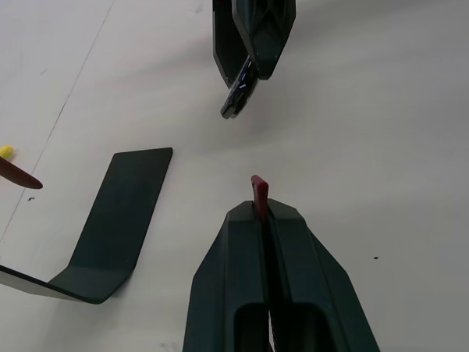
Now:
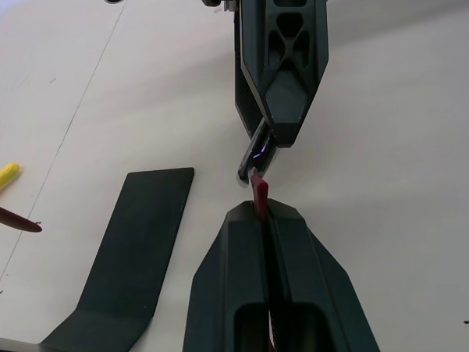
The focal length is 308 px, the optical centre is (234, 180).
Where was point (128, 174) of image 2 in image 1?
[114, 154]
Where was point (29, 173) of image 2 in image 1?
[22, 155]
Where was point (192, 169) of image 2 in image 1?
[171, 149]
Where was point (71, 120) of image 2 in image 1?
[62, 107]
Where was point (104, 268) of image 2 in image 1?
[91, 235]
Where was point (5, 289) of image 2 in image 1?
[1, 256]
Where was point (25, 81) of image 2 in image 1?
[16, 71]
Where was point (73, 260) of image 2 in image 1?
[64, 229]
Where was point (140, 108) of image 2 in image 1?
[126, 96]
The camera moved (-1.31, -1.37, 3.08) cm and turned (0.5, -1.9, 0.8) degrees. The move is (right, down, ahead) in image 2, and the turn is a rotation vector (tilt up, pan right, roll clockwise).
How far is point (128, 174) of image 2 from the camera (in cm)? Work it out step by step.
Match in image 1: (114, 154)
Lens distortion: small
Without the rotation = (114, 154) rotated by (-0.5, 1.9, -0.8) degrees = (125, 159)
Disparity in y = 159 - 174 = -15 px
Pixels from centre = 159 - 180 = -21 px
Depth = (focal length * move down - pixels from centre * move ahead) / disparity = (308 * (-1.37) - (-21) * 3.08) / (-15) = (-421.96 - (-64.68)) / (-15) = -357.28 / (-15) = 23.8 cm
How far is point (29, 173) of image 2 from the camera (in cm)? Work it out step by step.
Match in image 1: (22, 155)
Lens distortion: small
Without the rotation = (22, 155) rotated by (-0.5, 1.9, -0.8) degrees = (37, 161)
Disparity in y = 161 - 173 = -12 px
Pixels from centre = 161 - 180 = -19 px
Depth = (focal length * move down - pixels from centre * move ahead) / disparity = (308 * (-1.37) - (-19) * 3.08) / (-12) = (-421.96 - (-58.52)) / (-12) = -363.44 / (-12) = 30.3 cm
